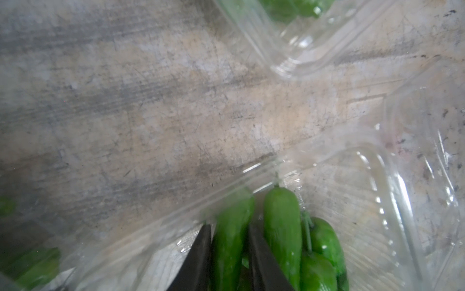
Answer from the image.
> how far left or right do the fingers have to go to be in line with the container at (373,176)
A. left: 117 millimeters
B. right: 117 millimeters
B. right: 117 millimeters
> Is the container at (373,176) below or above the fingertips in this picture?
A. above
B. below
A. above
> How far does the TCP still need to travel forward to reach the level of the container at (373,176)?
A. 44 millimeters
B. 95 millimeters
A. 44 millimeters
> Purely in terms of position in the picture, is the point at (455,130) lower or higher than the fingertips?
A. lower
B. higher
B. higher
